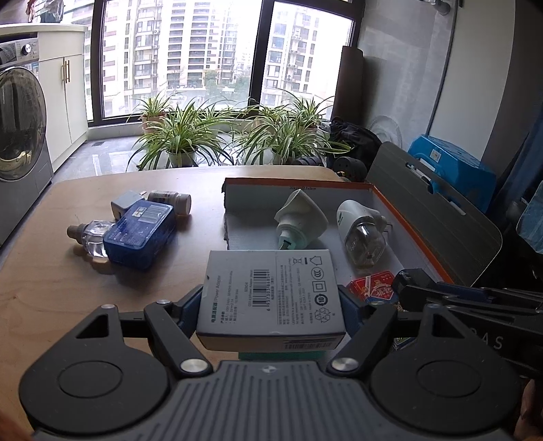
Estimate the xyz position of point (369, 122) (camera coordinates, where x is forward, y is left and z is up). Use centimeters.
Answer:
(156.1, -66.5, 67.1)

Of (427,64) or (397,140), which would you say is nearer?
(427,64)

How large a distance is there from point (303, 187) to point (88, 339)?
32.6cm

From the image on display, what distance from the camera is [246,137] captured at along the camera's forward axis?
48.37 inches

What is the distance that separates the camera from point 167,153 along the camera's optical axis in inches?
43.30

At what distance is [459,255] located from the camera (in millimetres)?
566

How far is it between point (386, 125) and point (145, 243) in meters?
1.57

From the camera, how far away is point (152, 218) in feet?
0.89

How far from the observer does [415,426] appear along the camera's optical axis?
0.108ft

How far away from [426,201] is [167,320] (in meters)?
0.80

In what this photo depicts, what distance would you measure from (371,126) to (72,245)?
1719 mm

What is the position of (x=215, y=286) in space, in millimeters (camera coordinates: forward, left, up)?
(130, 29, -35)

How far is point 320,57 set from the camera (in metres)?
1.62

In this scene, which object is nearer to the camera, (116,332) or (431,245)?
(116,332)

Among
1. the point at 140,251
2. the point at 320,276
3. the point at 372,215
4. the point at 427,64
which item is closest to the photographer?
the point at 320,276

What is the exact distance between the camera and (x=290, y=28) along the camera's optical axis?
4.787 ft

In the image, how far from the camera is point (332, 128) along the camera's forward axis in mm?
1397

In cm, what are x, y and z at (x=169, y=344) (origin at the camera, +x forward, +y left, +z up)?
(6.7, 3.1, -3.7)

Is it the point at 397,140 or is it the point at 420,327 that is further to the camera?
the point at 397,140

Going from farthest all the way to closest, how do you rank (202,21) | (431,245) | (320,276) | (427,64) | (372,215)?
(202,21) → (427,64) → (431,245) → (372,215) → (320,276)

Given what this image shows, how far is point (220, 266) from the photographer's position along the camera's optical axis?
140 millimetres

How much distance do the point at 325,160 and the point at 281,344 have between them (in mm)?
1418

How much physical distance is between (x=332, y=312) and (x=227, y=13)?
1.92 metres
